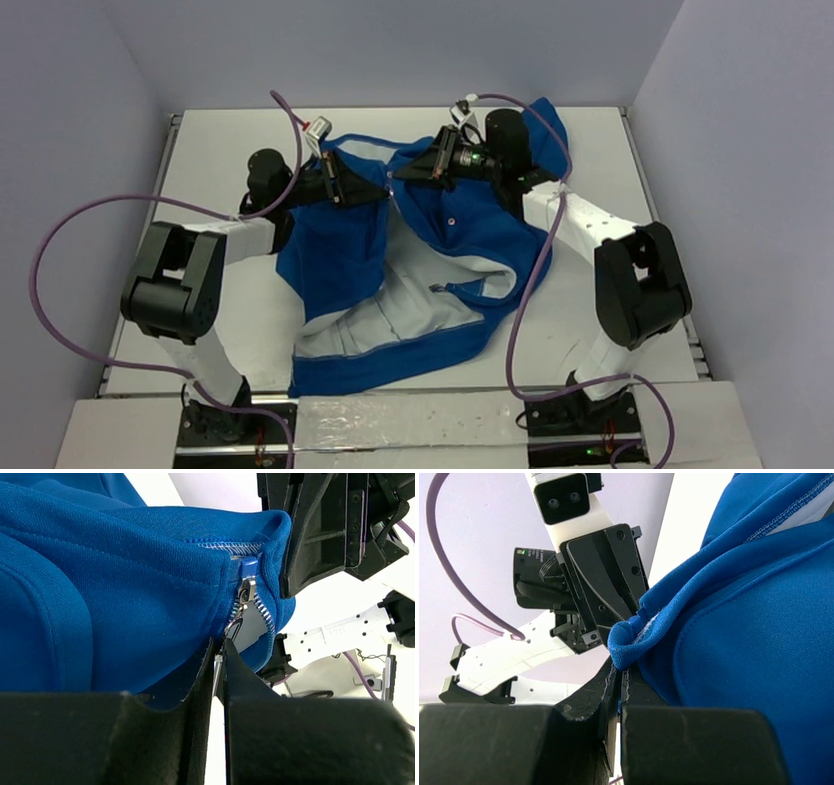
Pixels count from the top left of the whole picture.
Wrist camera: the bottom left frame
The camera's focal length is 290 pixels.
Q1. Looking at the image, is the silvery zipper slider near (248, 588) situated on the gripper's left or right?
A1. Right for the silvery zipper slider near (248, 588).

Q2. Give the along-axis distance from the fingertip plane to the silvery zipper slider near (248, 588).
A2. I'd say 9 mm.

